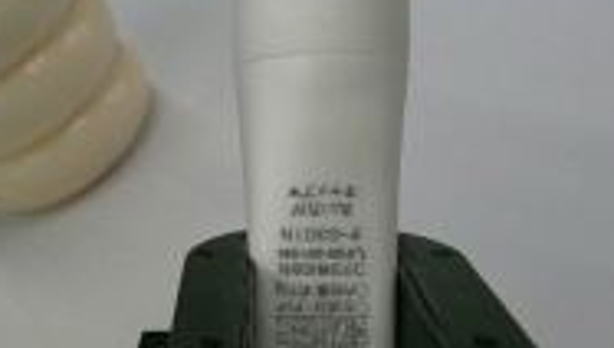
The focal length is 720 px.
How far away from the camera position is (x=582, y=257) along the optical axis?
0.217 m

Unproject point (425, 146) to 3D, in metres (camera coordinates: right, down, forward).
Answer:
(0.042, -0.009, 0.265)

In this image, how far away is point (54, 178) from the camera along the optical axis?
0.942ft

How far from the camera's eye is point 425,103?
0.280 metres

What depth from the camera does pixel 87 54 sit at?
0.906 feet

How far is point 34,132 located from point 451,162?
0.156 metres

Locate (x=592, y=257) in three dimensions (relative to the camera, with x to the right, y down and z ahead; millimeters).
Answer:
(84, 25, 216)

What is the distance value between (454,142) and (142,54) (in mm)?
177

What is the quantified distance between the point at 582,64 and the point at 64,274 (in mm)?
210

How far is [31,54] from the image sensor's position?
260 millimetres

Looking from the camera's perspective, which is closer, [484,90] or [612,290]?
[612,290]

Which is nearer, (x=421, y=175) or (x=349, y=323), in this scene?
(x=349, y=323)

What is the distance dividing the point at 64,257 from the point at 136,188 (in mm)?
41

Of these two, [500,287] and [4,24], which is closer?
[500,287]

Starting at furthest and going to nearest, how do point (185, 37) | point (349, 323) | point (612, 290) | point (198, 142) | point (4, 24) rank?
1. point (185, 37)
2. point (198, 142)
3. point (4, 24)
4. point (612, 290)
5. point (349, 323)

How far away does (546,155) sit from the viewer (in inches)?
9.70

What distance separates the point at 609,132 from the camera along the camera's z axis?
0.246m

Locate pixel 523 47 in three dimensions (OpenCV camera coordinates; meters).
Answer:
(0.082, -0.048, 0.286)

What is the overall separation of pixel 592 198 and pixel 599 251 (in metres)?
0.020

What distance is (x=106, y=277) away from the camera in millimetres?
266

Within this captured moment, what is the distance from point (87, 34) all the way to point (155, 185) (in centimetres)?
6.5

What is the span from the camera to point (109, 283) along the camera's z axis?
0.862 ft

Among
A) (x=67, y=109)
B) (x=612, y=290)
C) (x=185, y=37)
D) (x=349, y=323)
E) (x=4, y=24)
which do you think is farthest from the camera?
(x=185, y=37)
